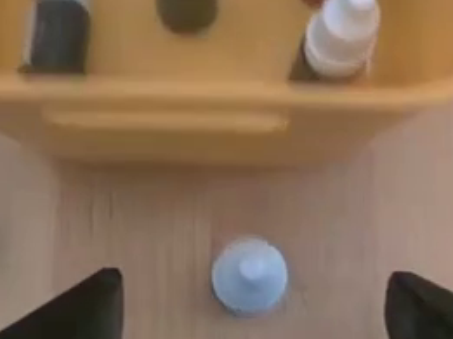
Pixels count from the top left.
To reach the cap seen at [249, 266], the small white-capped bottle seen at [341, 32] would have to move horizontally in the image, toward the left.
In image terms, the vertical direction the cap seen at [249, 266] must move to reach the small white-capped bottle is up.
